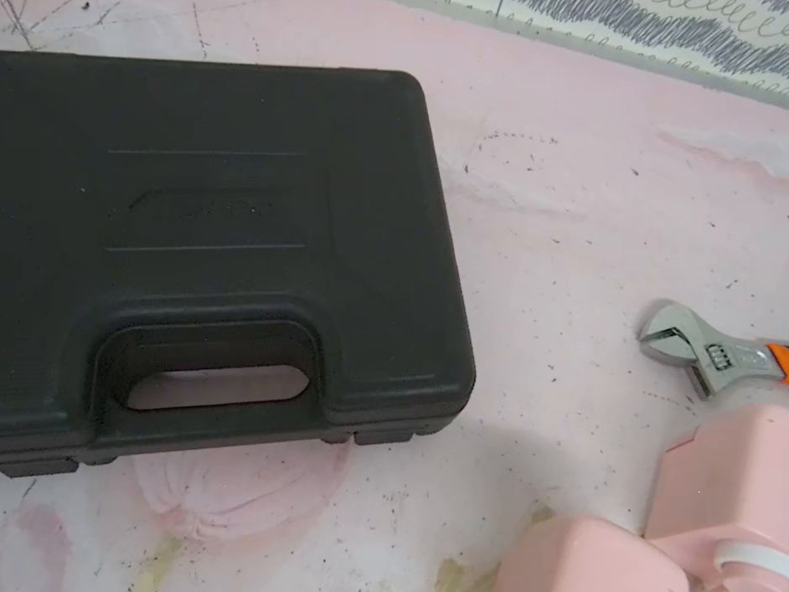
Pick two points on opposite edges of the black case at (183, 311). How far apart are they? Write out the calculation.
Actual size ≈ 18.3 cm
Edges: (176, 448), (196, 63)
Size in the image = sqrt((196 - 176)^2 + (448 - 63)^2) = 386 px
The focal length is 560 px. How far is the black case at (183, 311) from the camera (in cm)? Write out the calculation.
Depth = focal length * actual size / size in the image = 560 * 18.3 / 386 = 26.5 cm
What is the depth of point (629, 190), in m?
0.400
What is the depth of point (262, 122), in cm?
28.3
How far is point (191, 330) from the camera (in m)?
0.245
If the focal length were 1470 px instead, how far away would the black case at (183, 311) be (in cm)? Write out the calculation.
Depth = focal length * actual size / size in the image = 1470 * 18.3 / 386 = 69.7 cm
